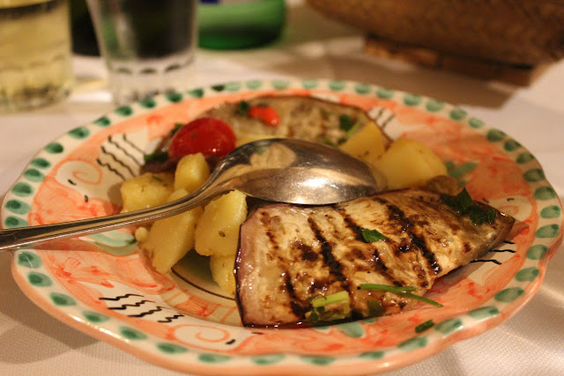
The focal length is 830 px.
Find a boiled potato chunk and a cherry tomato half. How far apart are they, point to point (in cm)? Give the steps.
Boiled potato chunk: at (172, 236), depth ≈ 35.3 cm
Cherry tomato half: at (203, 138), depth ≈ 39.0 cm
Gap across the image ≈ 4.5 cm
Depth gap = 39.0 - 35.3 = 3.7 cm
Straight-line distance = √(gap across the image² + depth gap²) = √(4.5² + 3.7²) = 5.8 cm
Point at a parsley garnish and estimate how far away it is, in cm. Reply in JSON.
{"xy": [399, 291], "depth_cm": 31.0}
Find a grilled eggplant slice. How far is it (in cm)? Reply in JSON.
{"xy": [354, 254], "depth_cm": 32.1}
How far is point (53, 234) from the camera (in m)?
0.315
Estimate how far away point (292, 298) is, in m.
0.309
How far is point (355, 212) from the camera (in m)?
0.345
